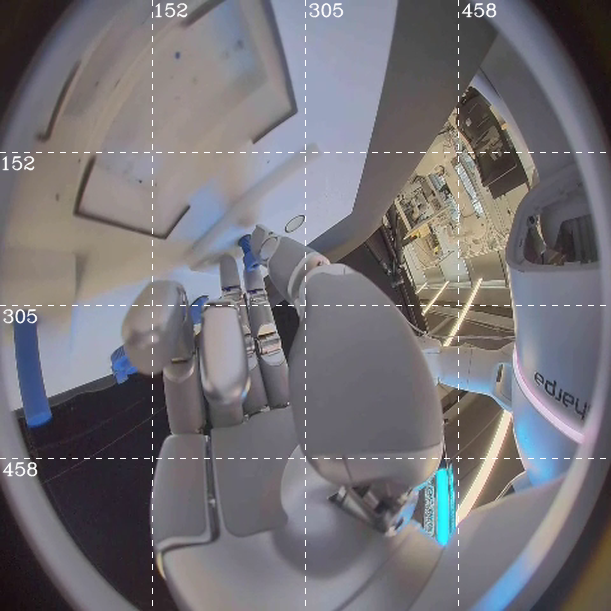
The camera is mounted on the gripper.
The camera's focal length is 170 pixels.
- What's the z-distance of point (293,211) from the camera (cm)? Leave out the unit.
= 14.5
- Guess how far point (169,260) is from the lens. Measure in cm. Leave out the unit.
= 9.4
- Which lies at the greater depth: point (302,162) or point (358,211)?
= point (358,211)
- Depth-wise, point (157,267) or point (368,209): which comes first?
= point (157,267)
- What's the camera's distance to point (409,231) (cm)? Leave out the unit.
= 258.1
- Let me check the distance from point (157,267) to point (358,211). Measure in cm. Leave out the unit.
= 28.5
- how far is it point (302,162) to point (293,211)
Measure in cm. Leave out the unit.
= 4.9
